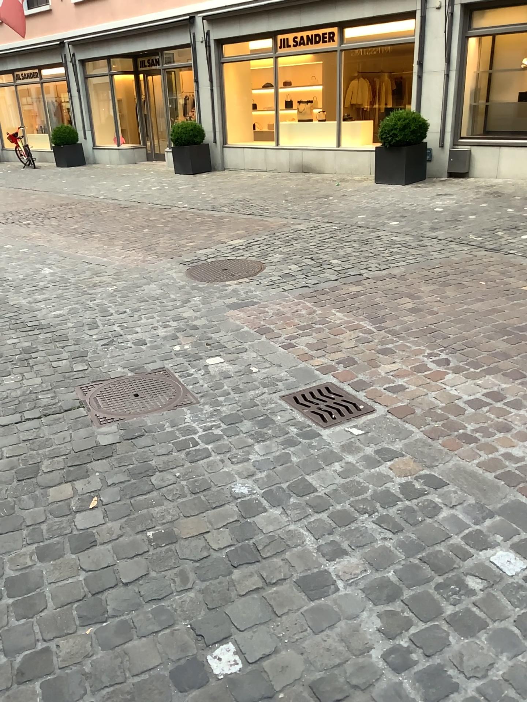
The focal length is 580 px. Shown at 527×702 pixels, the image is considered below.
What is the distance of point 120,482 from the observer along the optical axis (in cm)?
225

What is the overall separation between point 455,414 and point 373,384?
48 centimetres

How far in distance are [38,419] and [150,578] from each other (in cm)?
127

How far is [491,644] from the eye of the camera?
4.94 ft

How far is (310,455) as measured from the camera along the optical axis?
2.40m

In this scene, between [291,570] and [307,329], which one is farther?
[307,329]

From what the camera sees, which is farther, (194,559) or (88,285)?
(88,285)

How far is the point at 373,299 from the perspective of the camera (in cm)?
424

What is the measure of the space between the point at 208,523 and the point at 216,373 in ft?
4.27

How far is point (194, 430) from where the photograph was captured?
2633 millimetres

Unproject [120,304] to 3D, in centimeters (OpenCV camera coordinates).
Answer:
(-108, -30, 444)

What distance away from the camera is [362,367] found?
3195mm

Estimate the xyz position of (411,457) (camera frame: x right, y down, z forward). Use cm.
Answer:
(60, 46, 233)

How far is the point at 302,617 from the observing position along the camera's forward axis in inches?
63.6

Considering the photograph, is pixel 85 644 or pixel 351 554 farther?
pixel 351 554

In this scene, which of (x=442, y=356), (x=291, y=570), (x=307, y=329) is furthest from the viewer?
(x=307, y=329)

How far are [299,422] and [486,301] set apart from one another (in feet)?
6.69

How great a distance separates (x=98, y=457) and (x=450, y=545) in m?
1.41

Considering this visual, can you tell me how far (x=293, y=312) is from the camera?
161 inches

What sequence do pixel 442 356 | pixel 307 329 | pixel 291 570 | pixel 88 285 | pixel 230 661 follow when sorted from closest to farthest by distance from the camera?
pixel 230 661 < pixel 291 570 < pixel 442 356 < pixel 307 329 < pixel 88 285

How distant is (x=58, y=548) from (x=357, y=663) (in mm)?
1013

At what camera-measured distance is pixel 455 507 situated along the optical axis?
201 cm

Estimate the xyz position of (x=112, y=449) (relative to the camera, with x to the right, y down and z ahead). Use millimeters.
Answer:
(-638, 454, 2484)
